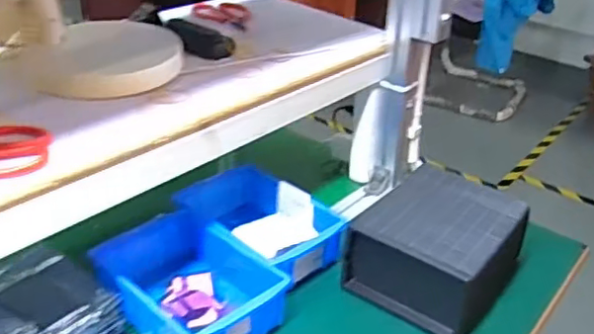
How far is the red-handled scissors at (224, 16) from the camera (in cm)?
92.6
